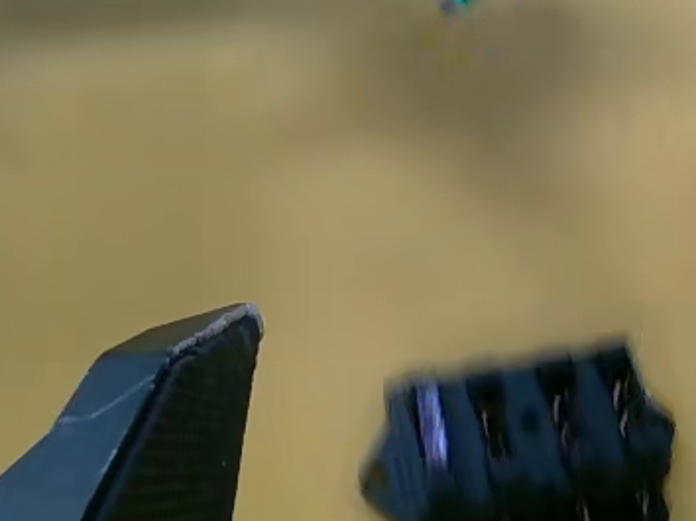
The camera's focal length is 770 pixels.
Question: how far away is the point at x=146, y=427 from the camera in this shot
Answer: 0.071 m

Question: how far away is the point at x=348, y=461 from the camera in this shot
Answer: 0.201 m

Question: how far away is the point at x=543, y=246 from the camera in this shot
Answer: 0.234 m

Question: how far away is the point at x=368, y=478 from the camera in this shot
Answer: 0.197 m

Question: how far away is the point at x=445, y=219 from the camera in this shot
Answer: 0.244 m

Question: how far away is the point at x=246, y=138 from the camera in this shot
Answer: 0.272 m

